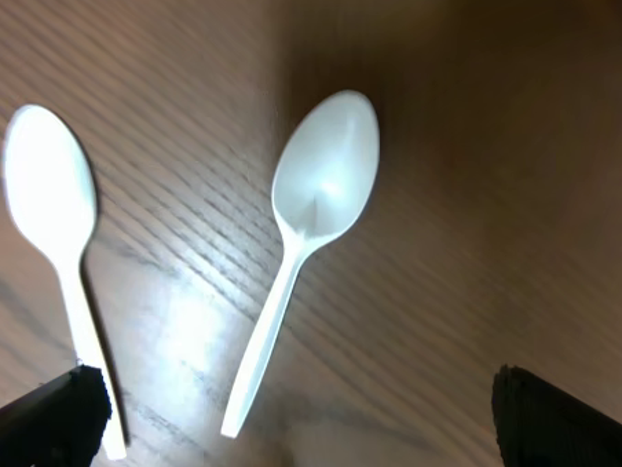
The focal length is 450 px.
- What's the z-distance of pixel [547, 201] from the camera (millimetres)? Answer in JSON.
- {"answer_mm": 186}
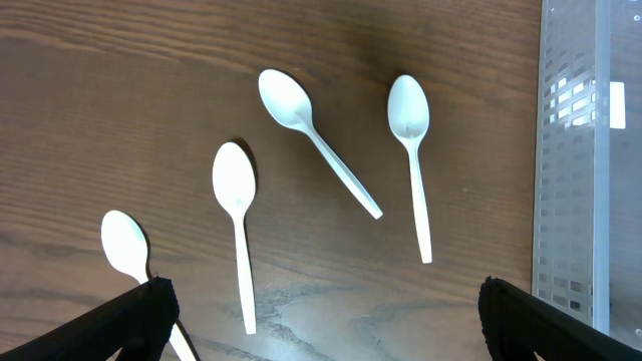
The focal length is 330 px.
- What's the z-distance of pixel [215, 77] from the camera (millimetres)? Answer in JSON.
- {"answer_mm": 317}
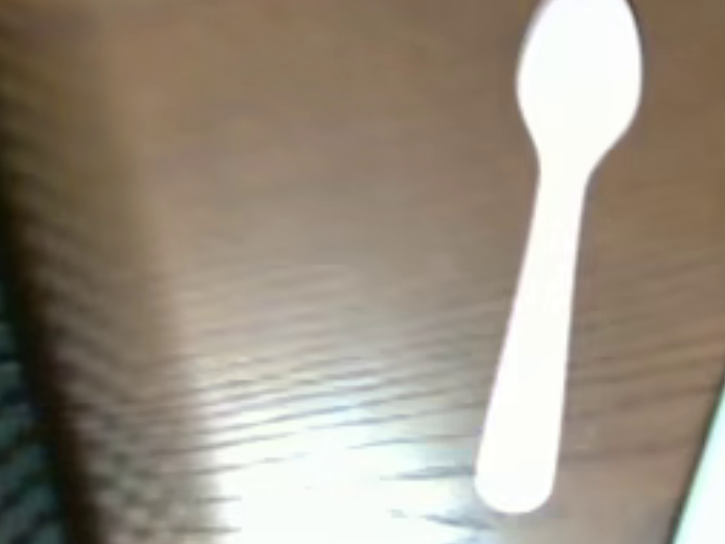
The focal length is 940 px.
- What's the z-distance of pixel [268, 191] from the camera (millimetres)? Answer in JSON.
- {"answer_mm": 286}
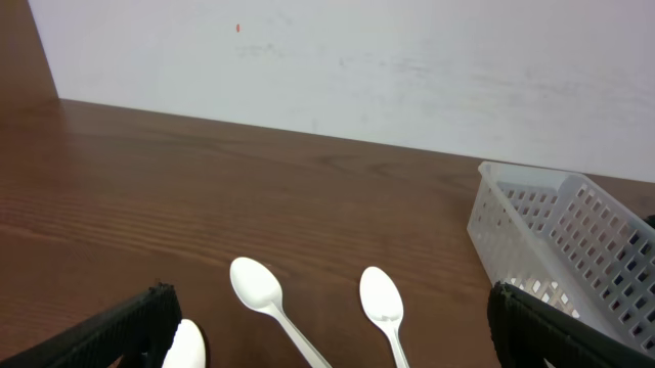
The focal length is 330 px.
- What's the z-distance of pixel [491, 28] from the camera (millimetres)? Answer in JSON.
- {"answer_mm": 498}
